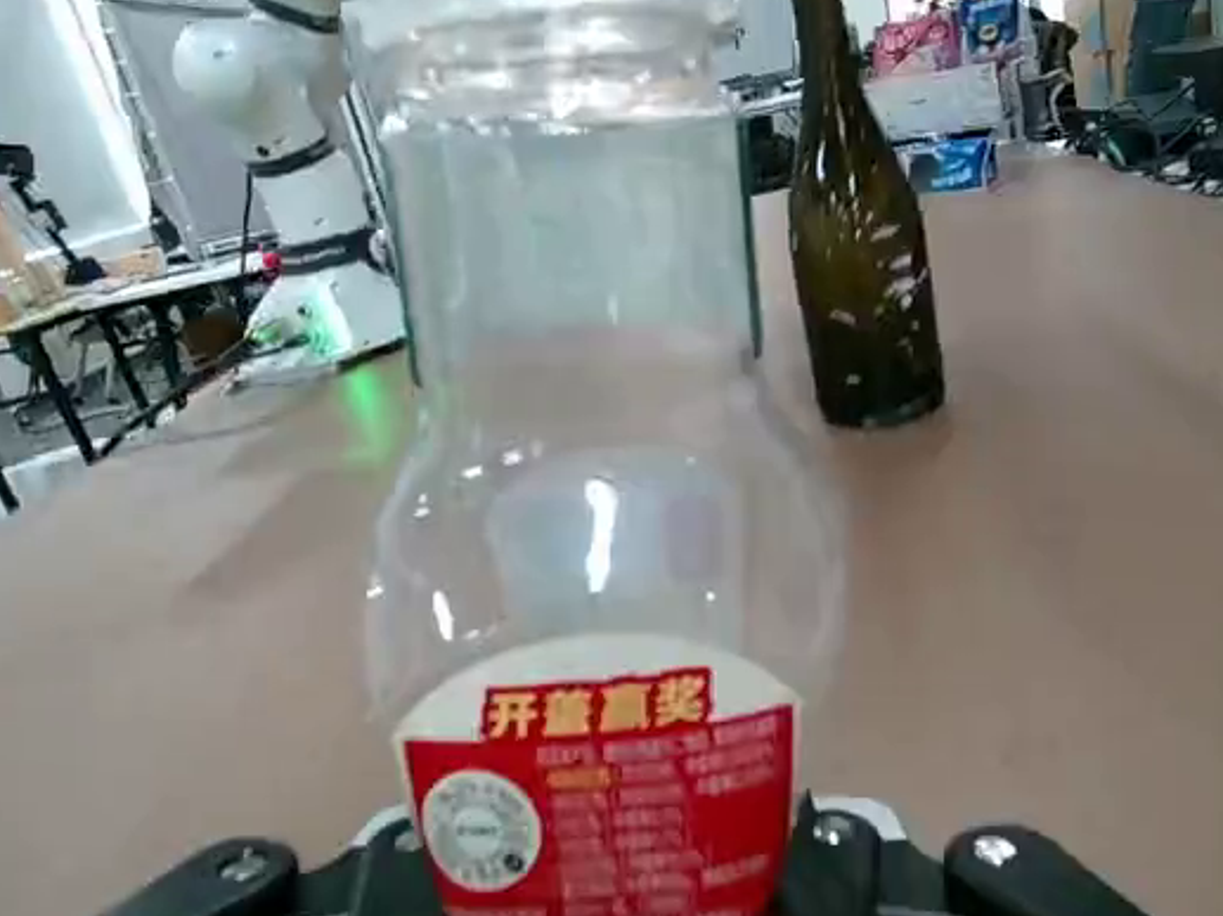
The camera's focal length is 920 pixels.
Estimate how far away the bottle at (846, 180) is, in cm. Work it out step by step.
Real size ~ 6.9 cm
Edges: (791, 189), (903, 172)
Apparent size = sqrt((903 - 791)**2 + (189 - 172)**2) = 113 px
Depth = focal length * real size / apparent size = 920 * 6.9 / 113 = 56.2 cm
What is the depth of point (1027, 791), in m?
0.295
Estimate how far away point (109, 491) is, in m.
0.827
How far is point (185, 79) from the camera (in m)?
0.955
